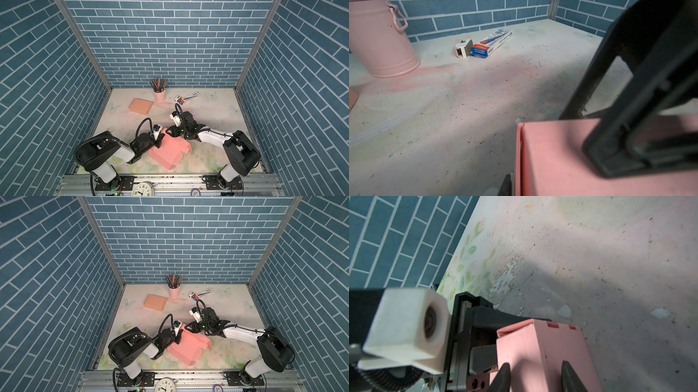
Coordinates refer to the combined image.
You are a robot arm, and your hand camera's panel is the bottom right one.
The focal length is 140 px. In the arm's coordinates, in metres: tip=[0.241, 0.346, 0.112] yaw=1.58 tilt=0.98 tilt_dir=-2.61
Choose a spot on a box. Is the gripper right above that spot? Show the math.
Box: at (525, 346)
Where the gripper would land: (532, 369)
Error right in the image ≈ -0.002 m
Error up in the image ≈ 0.014 m
Image right, in the arm's axes = (cos(yaw), sin(yaw)) = (cos(1.58), sin(1.58)) = (-0.009, 1.000)
Image up, in the arm's axes = (-sin(yaw), cos(yaw)) = (-1.000, -0.009)
Move = error right × image right + error up × image up = -0.002 × (-0.009, 1.000) + 0.014 × (-1.000, -0.009) = (-0.014, -0.002) m
Target = tip + move = (0.241, 0.346) + (-0.014, -0.002) = (0.227, 0.344) m
Length of the move = √((-0.014)² + (-0.002)²) = 0.014 m
Lined up (within 0.02 m)? 0.014 < 0.02, so yes
